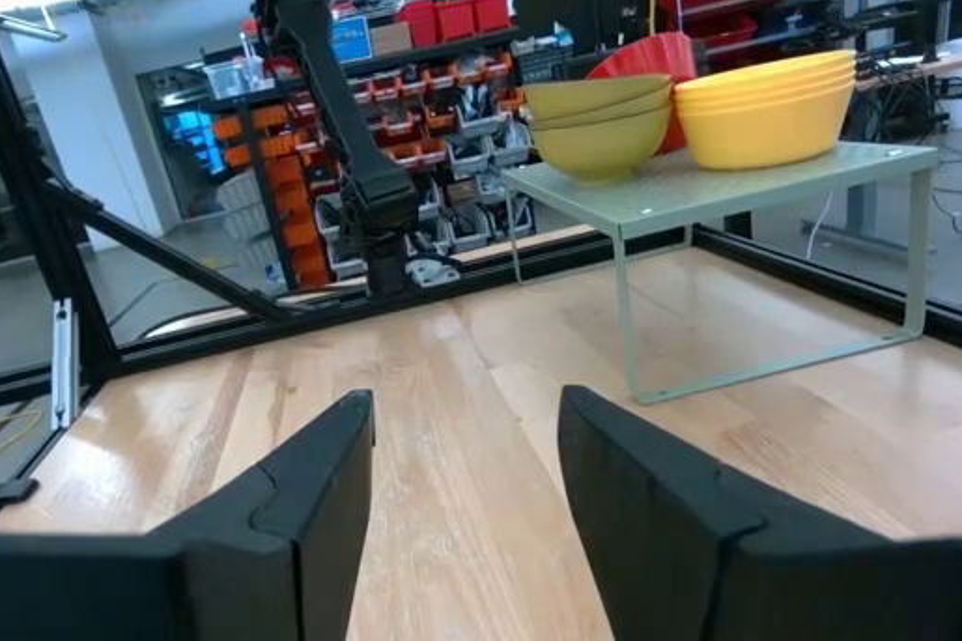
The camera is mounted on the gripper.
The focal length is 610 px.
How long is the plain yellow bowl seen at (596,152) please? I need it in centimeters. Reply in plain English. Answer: The length of the plain yellow bowl seen at (596,152) is about 9.3 cm.
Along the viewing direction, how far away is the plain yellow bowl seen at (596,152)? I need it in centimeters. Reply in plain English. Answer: The camera sees the plain yellow bowl seen at (596,152) at a depth of 47.8 cm.
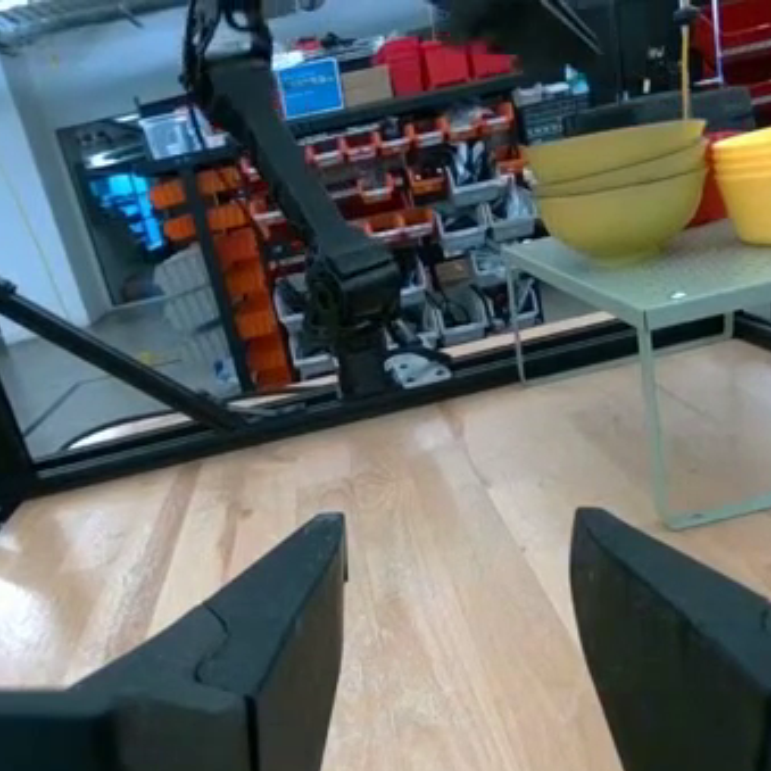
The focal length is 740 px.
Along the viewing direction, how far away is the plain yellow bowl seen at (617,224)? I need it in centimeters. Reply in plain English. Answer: The camera sees the plain yellow bowl seen at (617,224) at a depth of 47.8 cm.
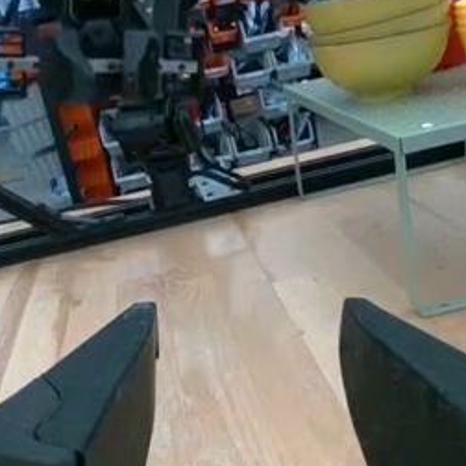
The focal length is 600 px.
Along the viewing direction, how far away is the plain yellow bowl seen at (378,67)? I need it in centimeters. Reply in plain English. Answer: The camera sees the plain yellow bowl seen at (378,67) at a depth of 47.8 cm.
